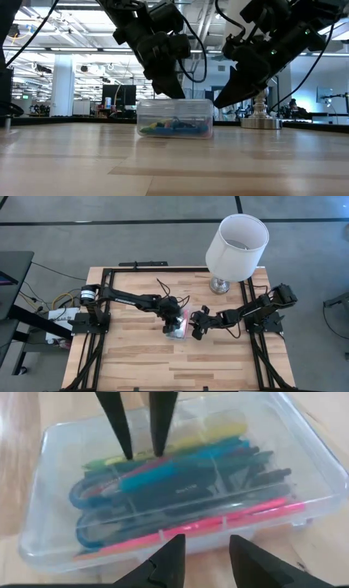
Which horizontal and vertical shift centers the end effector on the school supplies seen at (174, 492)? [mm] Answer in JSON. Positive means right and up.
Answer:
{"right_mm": -22, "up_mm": 7}
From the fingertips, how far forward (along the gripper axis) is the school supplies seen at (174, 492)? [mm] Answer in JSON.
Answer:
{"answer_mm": 69}
